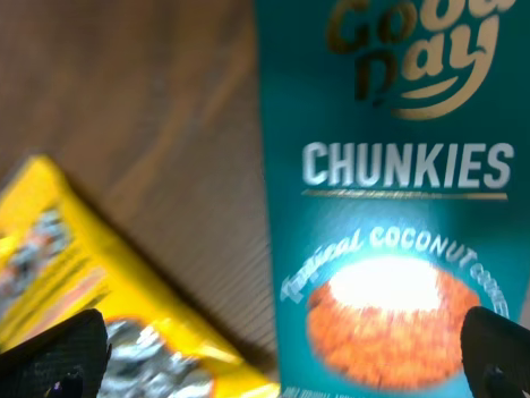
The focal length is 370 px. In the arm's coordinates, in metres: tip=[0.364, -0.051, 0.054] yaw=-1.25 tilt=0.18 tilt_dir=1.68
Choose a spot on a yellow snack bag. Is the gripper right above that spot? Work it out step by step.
Yellow snack bag: pixel (57, 285)
Going straight down, the gripper lands at: (307, 224)
Error right in the image ≈ -0.116 m
Error up in the image ≈ -0.034 m
Image right, in the arm's axes = (cos(yaw), sin(yaw)) = (cos(-1.25), sin(-1.25)) = (0.315, -0.949)
Image up, in the arm's axes = (-sin(yaw), cos(yaw)) = (0.949, 0.315)
Move = error right × image right + error up × image up = -0.116 × (0.315, -0.949) + (-0.034) × (0.949, 0.315) = (-0.069, 0.099) m
New position = tip + move = (0.364, -0.051) + (-0.069, 0.099) = (0.295, 0.048) m
Length of the move = √((-0.069)² + 0.099²) = 0.121 m
Lined up (within 0.02 m)? 0.121 ≥ 0.02, so no
